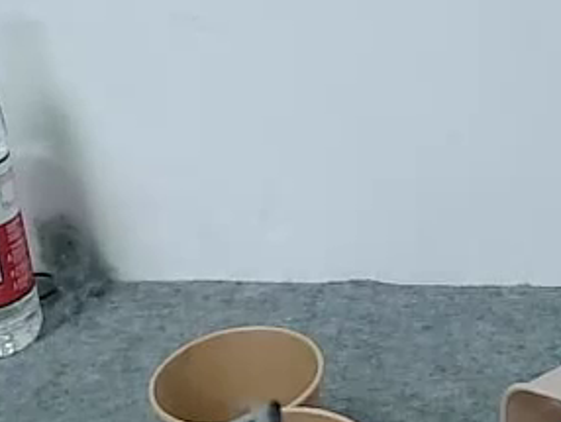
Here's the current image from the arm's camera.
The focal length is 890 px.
So is the spot at (312,205) further from the camera than 36 centimetres, would you say? Yes.
does the camera sit more than 90 centimetres from the spot at (42,103) No.
What distance separates the spot at (112,146) from the camera? Roughly is fine. Approximately 62 centimetres.
Looking at this photo, what's the depth of the spot at (552,222)? Roughly is fine. Approximately 59 centimetres.
Can you tell if the spot at (102,185) is more than 100 centimetres away from the camera? No.
What depth does the camera see the spot at (189,240) at? Roughly is fine. Approximately 64 centimetres.
